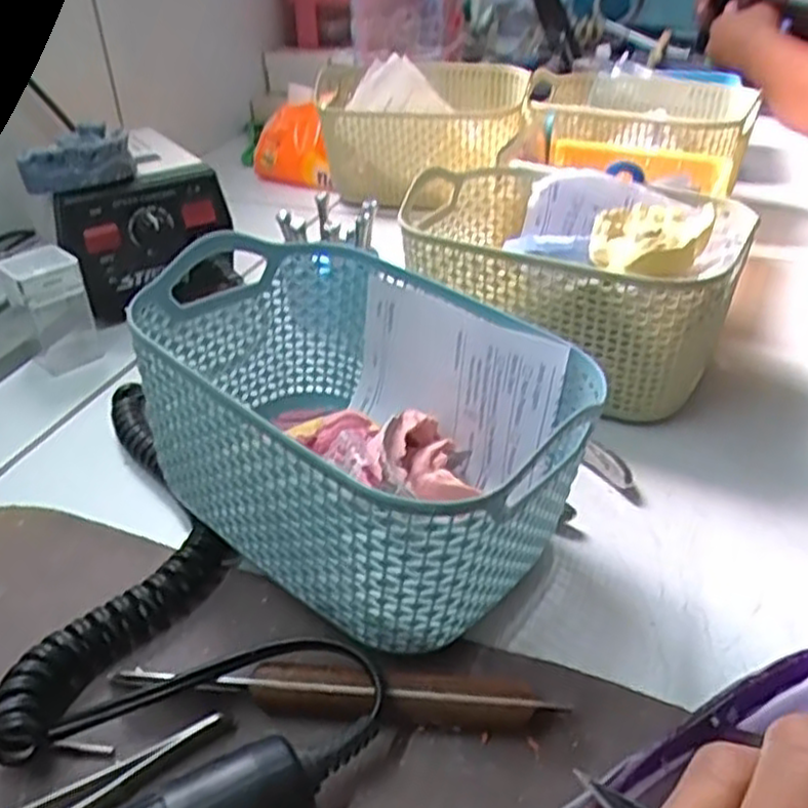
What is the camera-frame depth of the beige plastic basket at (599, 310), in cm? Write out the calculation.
Edges: (398, 219), (742, 274)
Physical size parallel to the image plane ≈ 18.9 cm
Size in pixels = √((742 - 398)² + (274 - 219)²) = 348 px
Focal length ≈ 780 px
Distance = focal length · physical size / size in pixels = 780 · 18.9 / 348 = 42.4 cm
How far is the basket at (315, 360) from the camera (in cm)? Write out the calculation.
Edges: (126, 313), (565, 505)
Physical size parallel to the image plane ≈ 18.8 cm
Size in pixels = √((565 - 126)² + (505 - 313)²) = 479 px
Distance = focal length · physical size / size in pixels = 780 · 18.8 / 479 = 30.6 cm
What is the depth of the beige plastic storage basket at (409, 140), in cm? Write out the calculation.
Edges: (315, 92), (526, 92)
Physical size parallel to the image plane ≈ 17.6 cm
Size in pixels = 526 - 315 = 211 px
Distance = focal length · physical size / size in pixels = 780 · 17.6 / 211 = 65.1 cm
